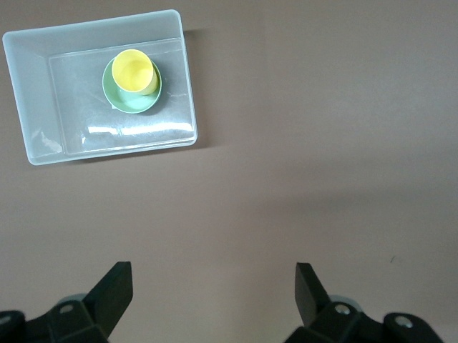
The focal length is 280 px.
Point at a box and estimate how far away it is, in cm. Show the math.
Location: (32, 99)
Edge pixels: (91, 22), (110, 155)
Size in the image = √((110 - 91)² + (155 - 22)²) = 134 px
Actual size ≈ 25.4 cm
Distance from the camera = focal length × actual size / size in the image = 280 × 25.4 / 134 = 53.1 cm
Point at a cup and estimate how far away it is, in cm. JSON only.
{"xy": [133, 71], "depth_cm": 54.5}
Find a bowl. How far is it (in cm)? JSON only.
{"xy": [136, 101], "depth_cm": 59.5}
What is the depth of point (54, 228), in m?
0.62
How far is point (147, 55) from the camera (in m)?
0.59
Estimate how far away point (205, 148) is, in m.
0.60
